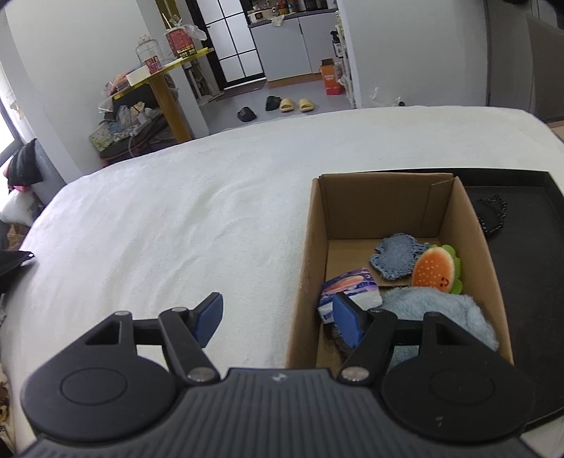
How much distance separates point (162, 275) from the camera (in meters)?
0.38

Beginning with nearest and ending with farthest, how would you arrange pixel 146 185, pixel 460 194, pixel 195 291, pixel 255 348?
pixel 460 194, pixel 255 348, pixel 195 291, pixel 146 185

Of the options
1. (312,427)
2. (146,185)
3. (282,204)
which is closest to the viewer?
(312,427)

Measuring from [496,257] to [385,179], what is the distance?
0.18 m

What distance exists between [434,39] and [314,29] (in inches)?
52.90

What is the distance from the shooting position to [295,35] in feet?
6.43

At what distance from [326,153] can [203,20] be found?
10.052 ft

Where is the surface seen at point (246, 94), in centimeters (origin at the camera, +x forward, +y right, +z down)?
(253.1, -34.9, -152.0)

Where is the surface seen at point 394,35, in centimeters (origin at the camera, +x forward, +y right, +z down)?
(104.1, 64.6, -111.3)

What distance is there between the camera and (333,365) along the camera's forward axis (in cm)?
21.9

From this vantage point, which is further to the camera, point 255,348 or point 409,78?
point 409,78

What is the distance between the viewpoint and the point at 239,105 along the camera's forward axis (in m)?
2.31

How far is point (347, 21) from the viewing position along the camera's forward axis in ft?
3.44

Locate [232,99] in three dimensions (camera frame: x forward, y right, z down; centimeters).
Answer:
(253.0, -49.9, -145.5)

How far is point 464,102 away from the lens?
1.20 metres

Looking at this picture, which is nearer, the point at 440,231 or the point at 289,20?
the point at 440,231

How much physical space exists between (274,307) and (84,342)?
0.796 feet

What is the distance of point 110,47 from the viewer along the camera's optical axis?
1.08m

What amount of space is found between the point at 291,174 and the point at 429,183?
28.2cm

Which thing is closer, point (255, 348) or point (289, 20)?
point (255, 348)

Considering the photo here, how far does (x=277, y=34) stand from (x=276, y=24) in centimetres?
12.4

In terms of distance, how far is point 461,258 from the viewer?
0.675 ft

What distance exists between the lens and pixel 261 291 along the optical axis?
31.3cm
